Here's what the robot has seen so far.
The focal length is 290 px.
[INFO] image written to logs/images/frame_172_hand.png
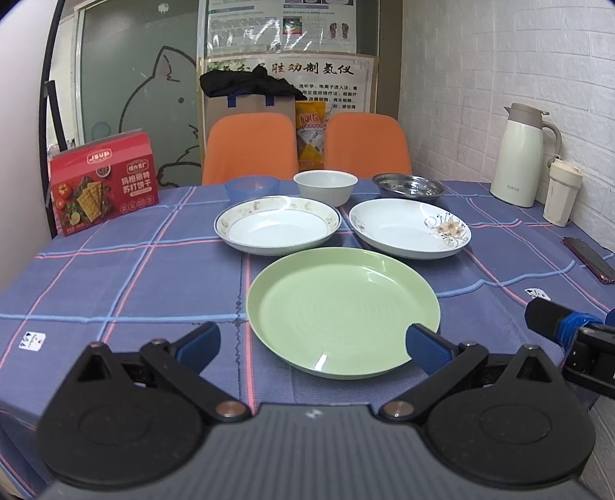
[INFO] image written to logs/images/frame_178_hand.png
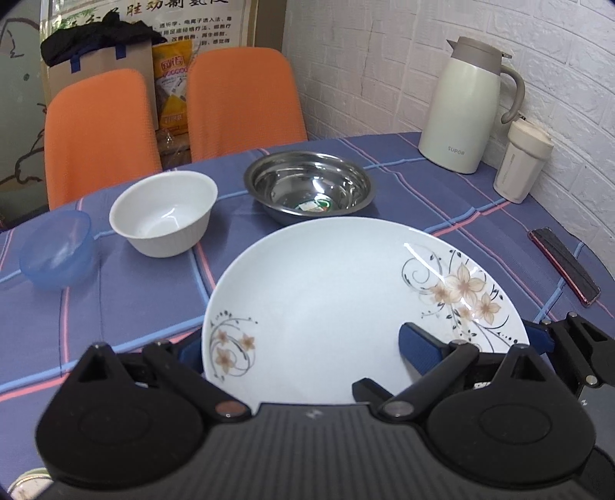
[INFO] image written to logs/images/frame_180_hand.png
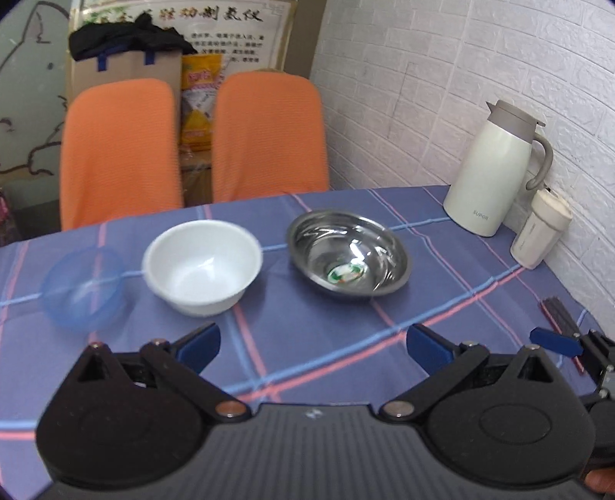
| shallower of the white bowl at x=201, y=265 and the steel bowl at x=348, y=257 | the white bowl |
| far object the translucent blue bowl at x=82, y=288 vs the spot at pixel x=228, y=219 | the spot at pixel x=228, y=219 |
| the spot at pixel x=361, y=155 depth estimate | 952 mm |
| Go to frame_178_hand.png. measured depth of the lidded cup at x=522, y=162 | 376 mm |
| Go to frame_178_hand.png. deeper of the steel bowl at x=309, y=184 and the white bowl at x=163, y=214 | the steel bowl |
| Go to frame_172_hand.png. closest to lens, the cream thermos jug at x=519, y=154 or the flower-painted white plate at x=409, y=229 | the flower-painted white plate |
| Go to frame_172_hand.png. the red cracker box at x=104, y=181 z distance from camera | 424 mm |
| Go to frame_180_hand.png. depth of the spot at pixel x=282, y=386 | 224 mm |
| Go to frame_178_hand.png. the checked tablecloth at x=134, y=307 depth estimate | 211 mm |
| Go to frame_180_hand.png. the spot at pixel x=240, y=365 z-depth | 230 mm |
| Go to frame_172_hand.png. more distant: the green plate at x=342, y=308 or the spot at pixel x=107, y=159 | the spot at pixel x=107, y=159 |
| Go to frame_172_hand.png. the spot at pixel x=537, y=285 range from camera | 301 mm |
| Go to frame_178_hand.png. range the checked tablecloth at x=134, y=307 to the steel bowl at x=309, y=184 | 236 mm |
